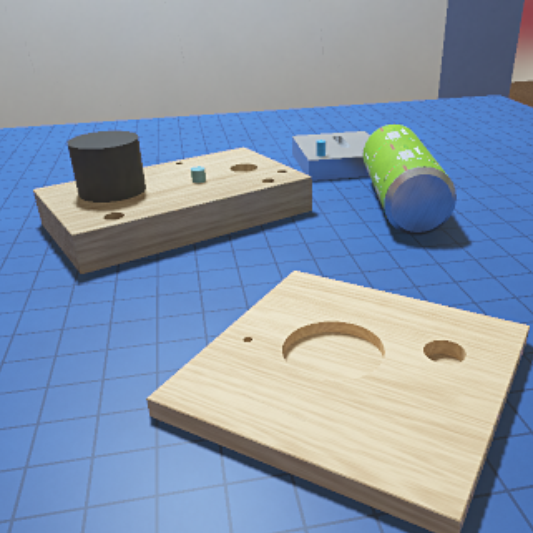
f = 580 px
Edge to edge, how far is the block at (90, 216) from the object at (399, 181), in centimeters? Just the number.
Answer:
5.1
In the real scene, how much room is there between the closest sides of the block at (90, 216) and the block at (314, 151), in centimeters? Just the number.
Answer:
4.2
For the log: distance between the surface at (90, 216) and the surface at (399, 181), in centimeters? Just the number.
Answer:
22.1
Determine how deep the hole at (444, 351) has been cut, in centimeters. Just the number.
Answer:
0.9
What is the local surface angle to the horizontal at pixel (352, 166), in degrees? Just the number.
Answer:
89
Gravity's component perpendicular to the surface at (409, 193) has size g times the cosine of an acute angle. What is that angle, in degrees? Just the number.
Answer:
90
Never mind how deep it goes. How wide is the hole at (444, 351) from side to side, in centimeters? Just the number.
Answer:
2.1
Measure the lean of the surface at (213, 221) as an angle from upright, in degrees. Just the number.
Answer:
0
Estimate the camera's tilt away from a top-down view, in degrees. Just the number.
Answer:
63
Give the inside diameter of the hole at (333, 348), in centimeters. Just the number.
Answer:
5.2
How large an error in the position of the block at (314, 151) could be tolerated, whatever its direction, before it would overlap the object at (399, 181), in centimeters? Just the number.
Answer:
1.0
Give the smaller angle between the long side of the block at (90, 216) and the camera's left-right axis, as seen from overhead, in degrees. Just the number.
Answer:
32
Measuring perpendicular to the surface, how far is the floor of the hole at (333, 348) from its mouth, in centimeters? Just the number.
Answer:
0.7
